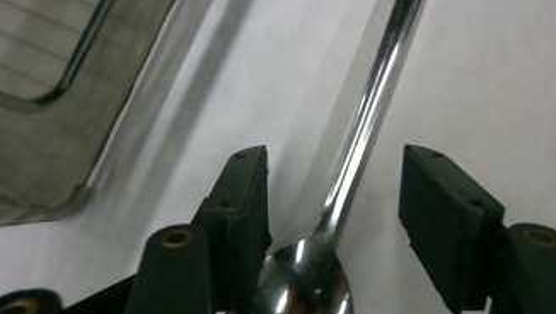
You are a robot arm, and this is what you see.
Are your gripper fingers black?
Yes, your gripper fingers are black.
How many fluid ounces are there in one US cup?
There are 8 US fluid ounces in one US cup.
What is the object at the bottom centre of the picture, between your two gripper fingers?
A shiny metal spoon
Are the camera and the shiny spoon at pixel 370,104 less than 200 mm apart?
yes
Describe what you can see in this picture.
A shiny metal utensil with a long handle lies on a white surface between two black gripper fingers, with part of a metal tray or basket at the upper left.
